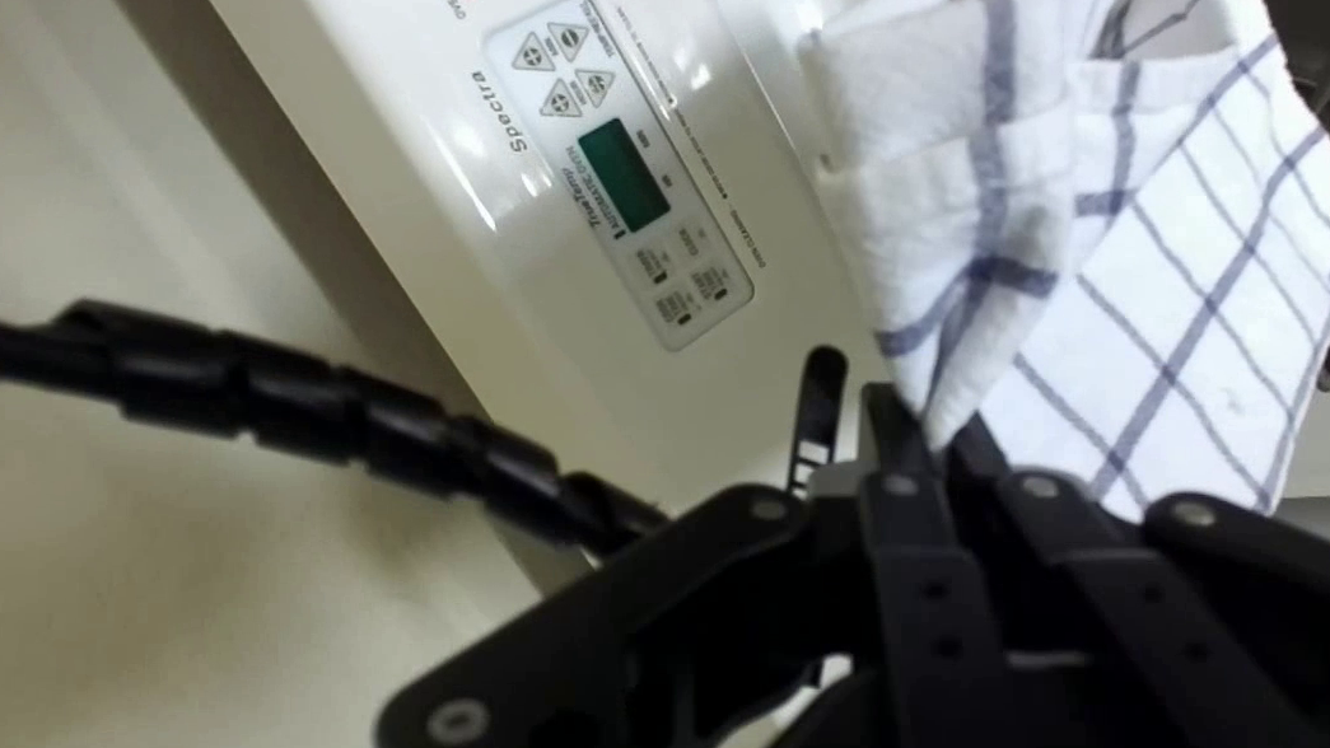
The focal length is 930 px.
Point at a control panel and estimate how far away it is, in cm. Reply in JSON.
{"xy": [637, 171], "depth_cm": 39.3}
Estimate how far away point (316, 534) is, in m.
0.47
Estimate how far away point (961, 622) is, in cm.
9.3
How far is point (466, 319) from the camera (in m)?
0.38
